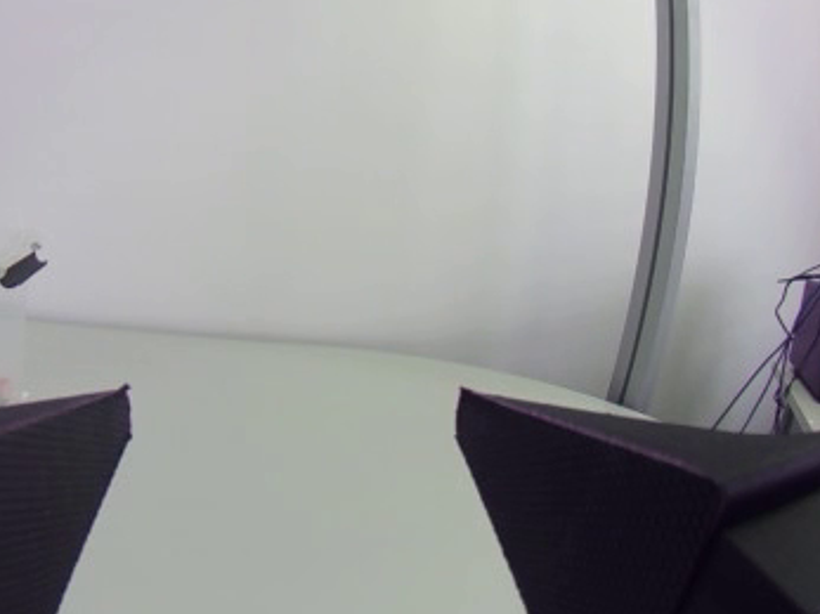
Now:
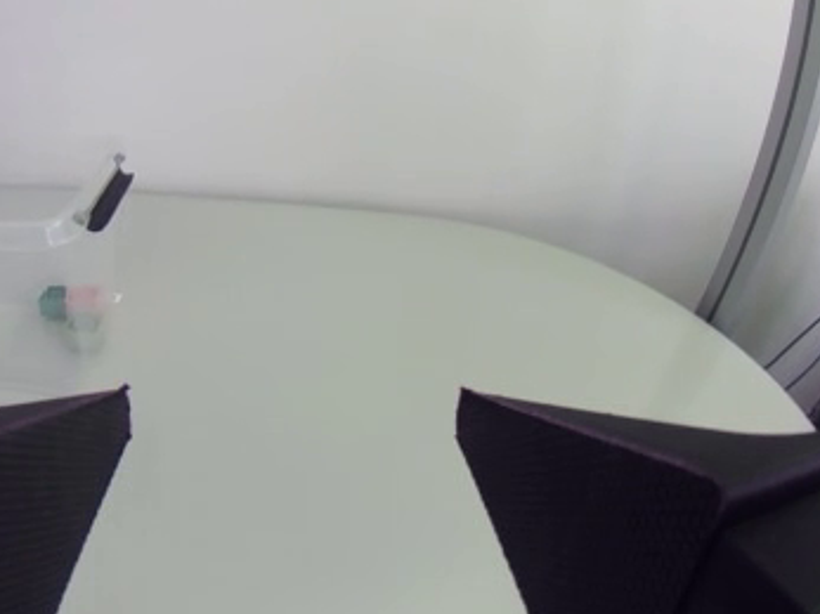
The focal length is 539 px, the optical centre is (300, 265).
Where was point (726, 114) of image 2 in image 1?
[607, 211]
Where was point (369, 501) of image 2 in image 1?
[272, 552]
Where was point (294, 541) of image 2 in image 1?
[193, 586]
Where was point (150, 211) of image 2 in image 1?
[59, 331]
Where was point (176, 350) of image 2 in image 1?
hidden
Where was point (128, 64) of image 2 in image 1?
[46, 191]
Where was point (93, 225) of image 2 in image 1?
[7, 281]
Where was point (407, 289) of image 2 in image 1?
[305, 390]
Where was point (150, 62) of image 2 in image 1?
[66, 190]
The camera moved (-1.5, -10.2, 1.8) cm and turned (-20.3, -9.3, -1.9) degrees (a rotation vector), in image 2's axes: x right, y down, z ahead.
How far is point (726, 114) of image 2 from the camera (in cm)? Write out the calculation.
In image 1: (607, 211)
Lens distortion: too large to triangulate
Depth by eye ≈ 65.3 cm
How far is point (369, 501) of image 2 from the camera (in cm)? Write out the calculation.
In image 1: (272, 552)
Lens distortion: too large to triangulate
Depth by eye ≈ 36.3 cm
